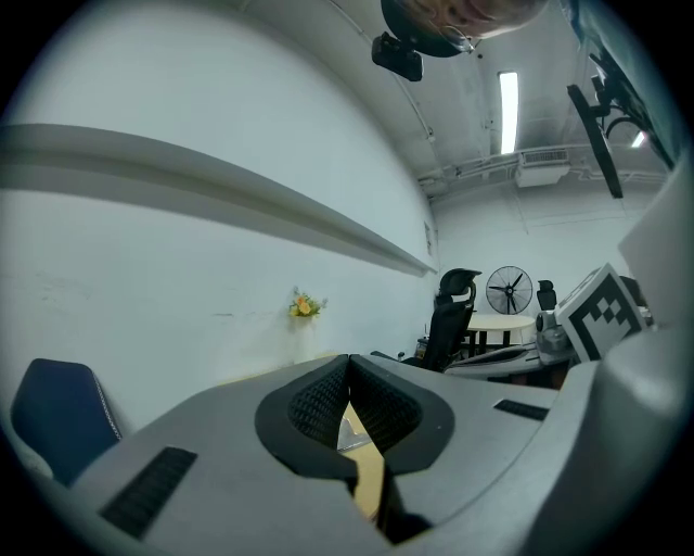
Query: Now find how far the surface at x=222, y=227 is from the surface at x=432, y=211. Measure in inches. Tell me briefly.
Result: Estimated: 159.8 inches.
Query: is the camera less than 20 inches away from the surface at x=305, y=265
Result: No
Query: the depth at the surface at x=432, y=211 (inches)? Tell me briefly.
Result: That's 135.2 inches.
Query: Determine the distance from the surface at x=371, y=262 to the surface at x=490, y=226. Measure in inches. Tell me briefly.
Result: Just about 122.7 inches.
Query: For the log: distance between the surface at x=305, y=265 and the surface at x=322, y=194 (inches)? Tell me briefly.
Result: Around 14.8 inches, point to point.
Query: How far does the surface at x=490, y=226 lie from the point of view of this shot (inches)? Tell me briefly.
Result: Close to 102.7 inches.
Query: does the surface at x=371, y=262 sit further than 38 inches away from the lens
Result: Yes
